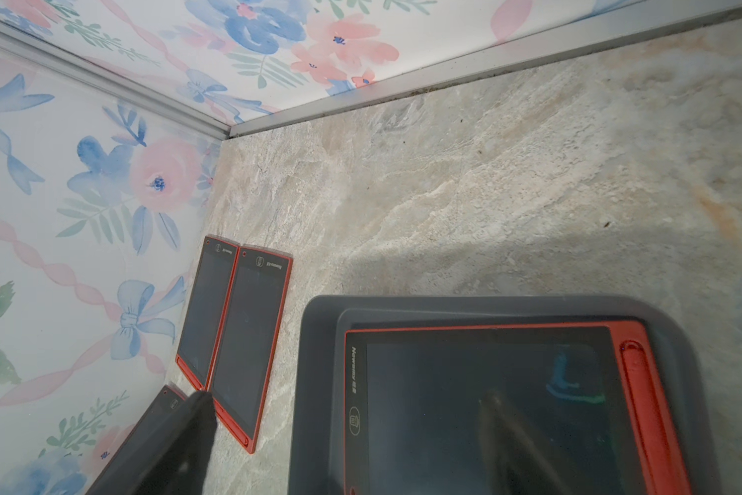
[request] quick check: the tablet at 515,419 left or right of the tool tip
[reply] right
